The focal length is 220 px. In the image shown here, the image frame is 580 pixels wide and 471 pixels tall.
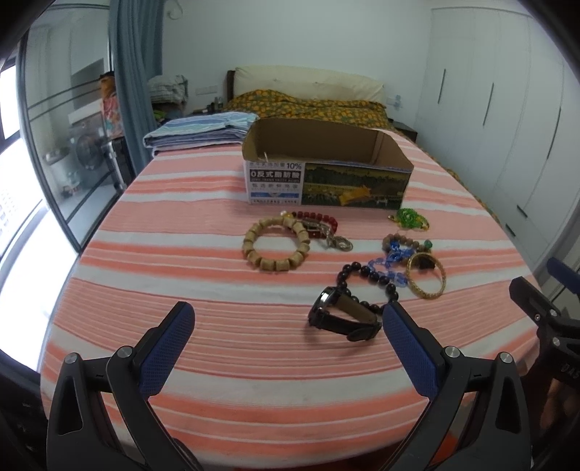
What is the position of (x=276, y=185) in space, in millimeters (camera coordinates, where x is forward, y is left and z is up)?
(338, 17, 83)

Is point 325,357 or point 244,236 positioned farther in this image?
point 244,236

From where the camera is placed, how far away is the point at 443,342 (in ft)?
0.637

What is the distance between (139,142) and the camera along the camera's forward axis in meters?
1.381

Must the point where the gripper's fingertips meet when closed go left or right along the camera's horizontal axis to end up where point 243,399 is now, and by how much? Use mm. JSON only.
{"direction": "left", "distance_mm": 38}

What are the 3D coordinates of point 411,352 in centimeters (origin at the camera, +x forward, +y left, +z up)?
(7.3, -5.1, -4.6)

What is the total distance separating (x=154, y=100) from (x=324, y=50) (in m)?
1.869

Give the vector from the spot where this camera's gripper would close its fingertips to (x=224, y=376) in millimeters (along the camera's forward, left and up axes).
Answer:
(41, 57, -90)

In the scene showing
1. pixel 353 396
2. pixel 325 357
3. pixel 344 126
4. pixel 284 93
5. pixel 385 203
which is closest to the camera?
pixel 353 396

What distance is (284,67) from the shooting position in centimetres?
184.1

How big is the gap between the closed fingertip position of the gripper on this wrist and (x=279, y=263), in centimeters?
13.1

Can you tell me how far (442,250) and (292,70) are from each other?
7.786ft

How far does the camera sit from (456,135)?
170.1cm

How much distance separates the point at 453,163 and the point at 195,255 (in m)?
2.606

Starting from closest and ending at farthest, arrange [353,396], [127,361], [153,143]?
[127,361]
[353,396]
[153,143]

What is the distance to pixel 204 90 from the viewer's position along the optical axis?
1993 mm

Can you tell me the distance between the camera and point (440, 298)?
0.240 metres

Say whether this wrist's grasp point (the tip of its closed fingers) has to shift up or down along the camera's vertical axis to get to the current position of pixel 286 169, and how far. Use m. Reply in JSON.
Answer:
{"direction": "up", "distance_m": 0.138}

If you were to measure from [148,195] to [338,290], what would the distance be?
0.383 metres

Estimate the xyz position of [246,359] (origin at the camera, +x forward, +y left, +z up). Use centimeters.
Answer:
(18.7, 3.9, -11.2)

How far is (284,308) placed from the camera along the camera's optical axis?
0.230m

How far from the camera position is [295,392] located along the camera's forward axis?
6.49 inches

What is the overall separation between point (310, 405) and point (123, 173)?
2.039 meters

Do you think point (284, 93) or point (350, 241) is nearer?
point (350, 241)

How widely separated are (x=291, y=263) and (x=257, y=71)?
2.374m

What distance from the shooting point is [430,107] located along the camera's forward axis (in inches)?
78.77

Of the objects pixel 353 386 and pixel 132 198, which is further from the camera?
pixel 132 198
